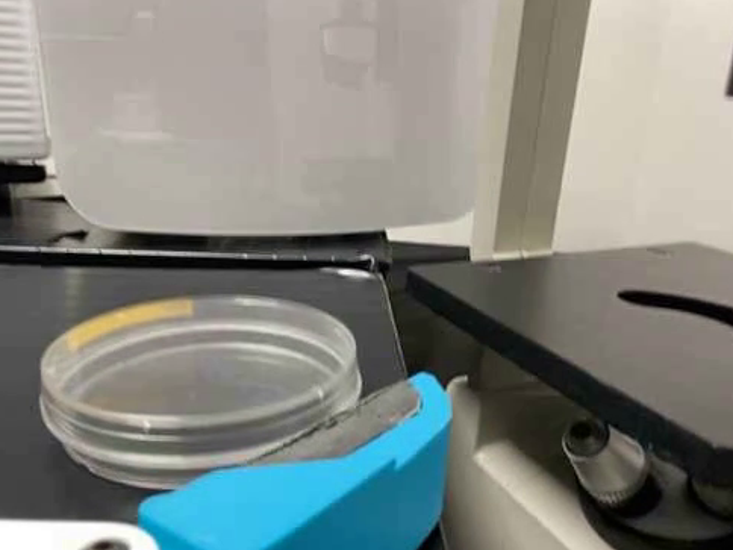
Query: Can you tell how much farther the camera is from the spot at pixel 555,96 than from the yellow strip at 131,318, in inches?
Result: about 4.0 in
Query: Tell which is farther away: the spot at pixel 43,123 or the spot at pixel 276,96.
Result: the spot at pixel 43,123
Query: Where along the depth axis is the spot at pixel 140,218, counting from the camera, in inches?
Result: about 16.1 in
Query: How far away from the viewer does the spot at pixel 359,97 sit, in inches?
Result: about 16.1 in
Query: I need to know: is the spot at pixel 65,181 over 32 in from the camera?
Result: no
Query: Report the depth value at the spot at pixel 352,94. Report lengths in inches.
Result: about 16.0 in
